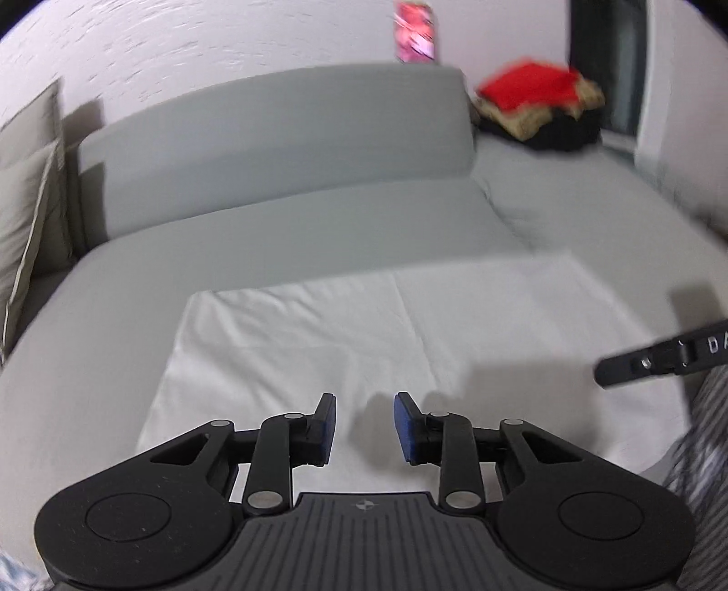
(1) In this image, is the spot at pixel 632,397 over 40 cm away from the camera? Answer in JSON.
Solution: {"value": false}
(2) Check: the spot at pixel 194,122 nearer than 23 cm to camera? Answer in JSON.
Solution: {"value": false}
(3) I want to know how far the spot at pixel 601,117 is from the camera. In cm, please. Answer in JSON.
Solution: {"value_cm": 46.4}
(4) The spot at pixel 330,499 vs the spot at pixel 190,296: is the first one farther from the camera? Answer in JSON.
Solution: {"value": false}
(5) Report the depth value at the spot at pixel 425,482. In cm, please. Answer in JSON.
Solution: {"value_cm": 17.6}
(6) How far from the camera would you say the spot at pixel 485,90 is, in cm? Answer in JSON.
Solution: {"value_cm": 57.8}
